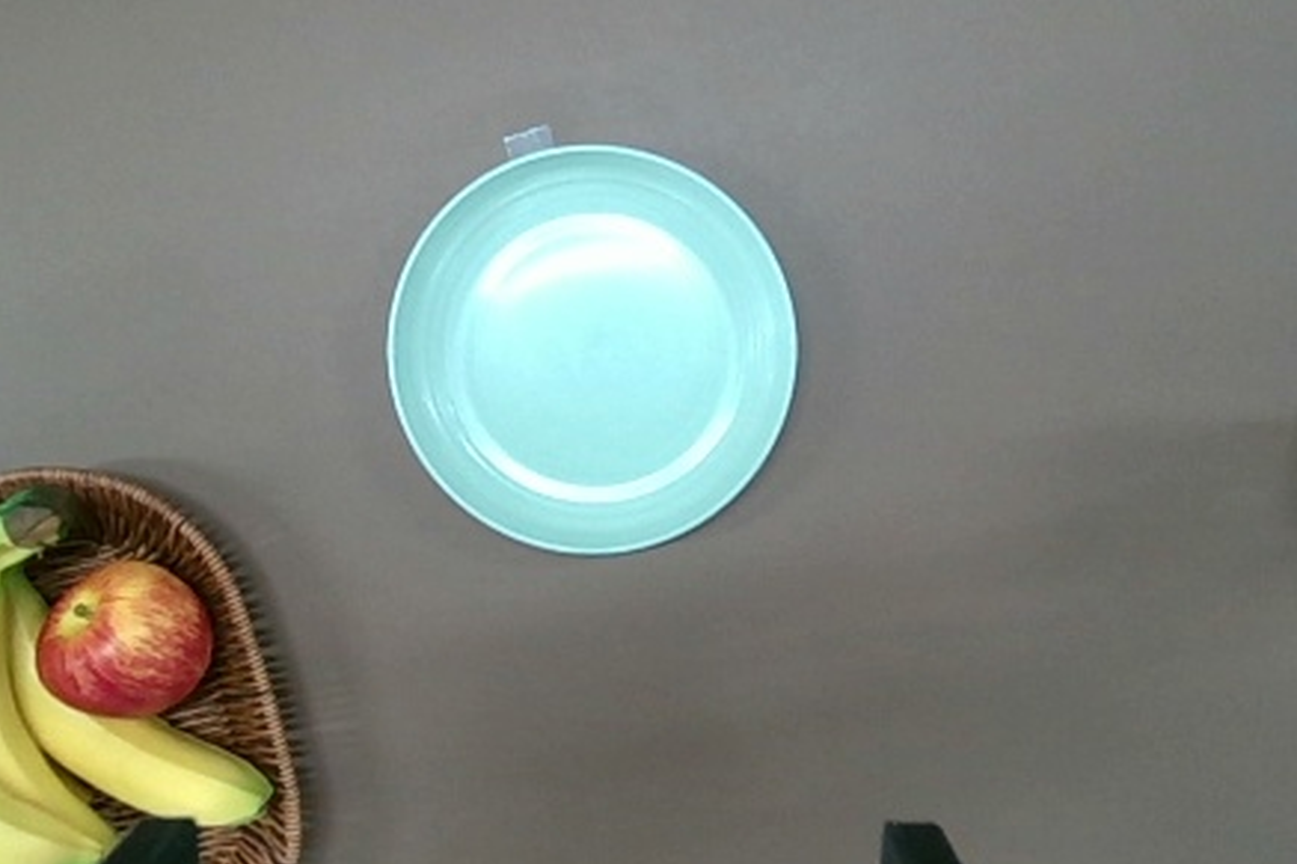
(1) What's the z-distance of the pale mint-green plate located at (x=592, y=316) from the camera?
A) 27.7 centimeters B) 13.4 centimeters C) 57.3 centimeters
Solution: C
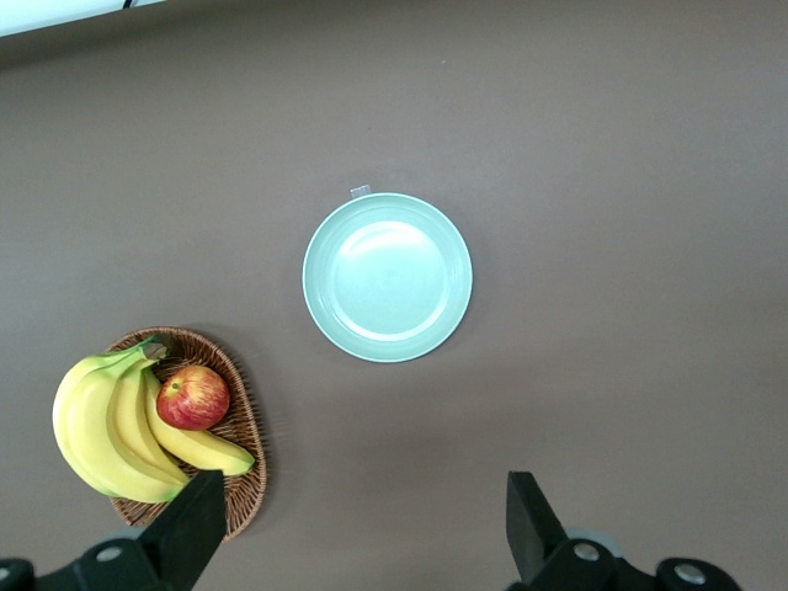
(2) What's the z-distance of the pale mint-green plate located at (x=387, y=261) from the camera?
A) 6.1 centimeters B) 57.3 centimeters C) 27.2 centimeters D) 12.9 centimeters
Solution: B
